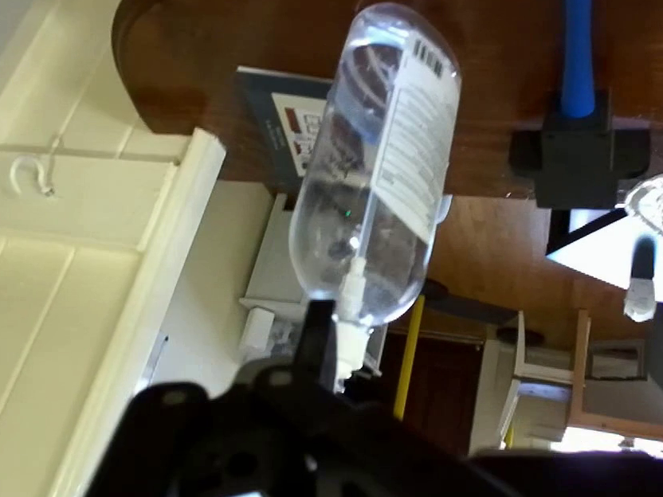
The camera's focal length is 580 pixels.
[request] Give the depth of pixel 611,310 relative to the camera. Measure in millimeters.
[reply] 3297 mm
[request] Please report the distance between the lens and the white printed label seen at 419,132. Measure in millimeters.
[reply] 348 mm
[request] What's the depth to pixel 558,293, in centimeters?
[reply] 326.9 cm
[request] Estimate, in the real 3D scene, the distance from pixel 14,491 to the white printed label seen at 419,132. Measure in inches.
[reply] 16.4 in
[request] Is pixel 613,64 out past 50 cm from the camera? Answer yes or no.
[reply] no
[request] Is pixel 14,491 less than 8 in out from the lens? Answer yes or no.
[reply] no
